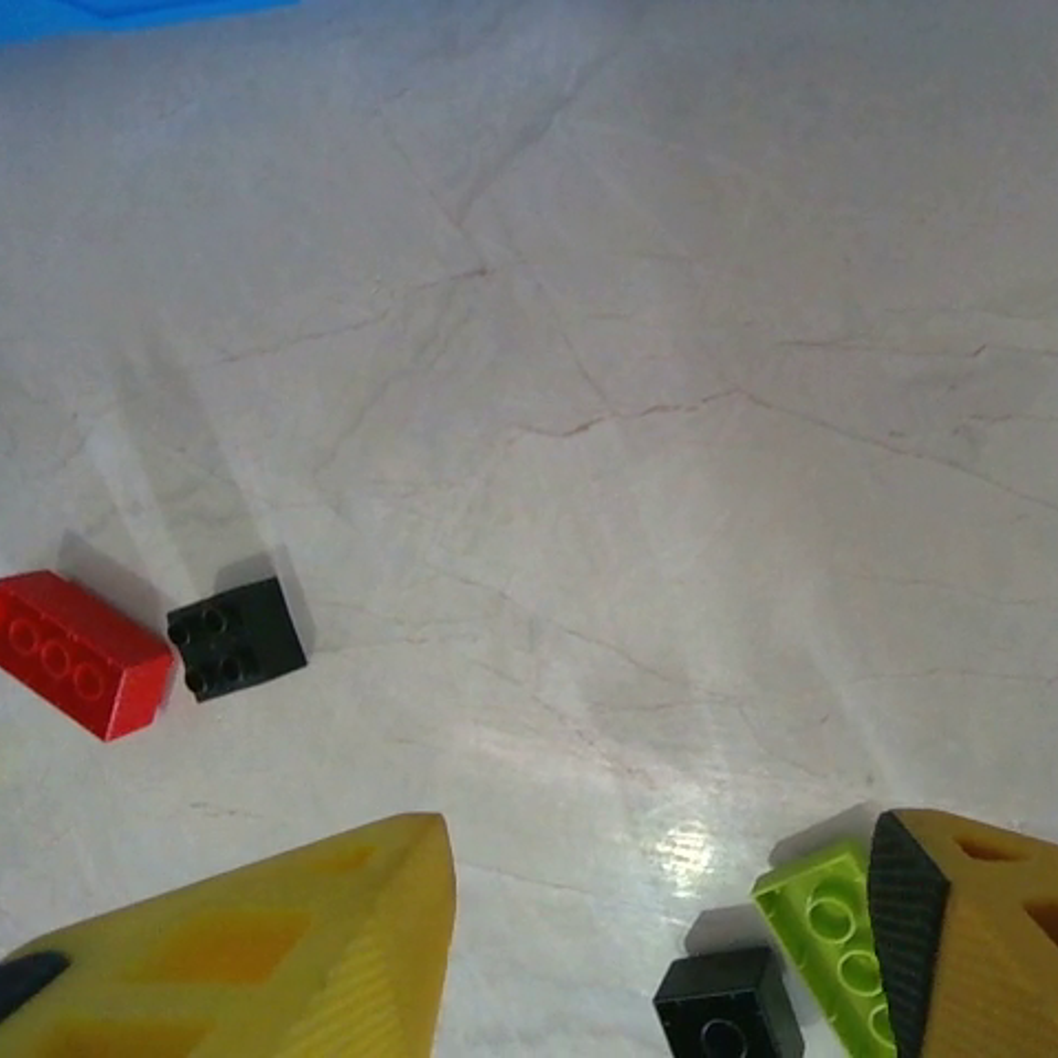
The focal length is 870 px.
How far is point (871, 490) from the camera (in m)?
0.222
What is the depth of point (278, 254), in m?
0.271
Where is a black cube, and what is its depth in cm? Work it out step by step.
Position in the image: (726, 1015)
Edges: (659, 1022), (787, 999)
Apparent size = √((787 - 659)² + (1022 - 999)²) = 130 px
Actual size ≈ 3.6 cm
Distance from the camera = focal length × actual size / apparent size = 870 × 3.6 / 130 = 24.1 cm
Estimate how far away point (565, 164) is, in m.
0.237
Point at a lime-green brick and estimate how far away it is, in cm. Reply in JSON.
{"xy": [834, 944], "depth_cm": 22.9}
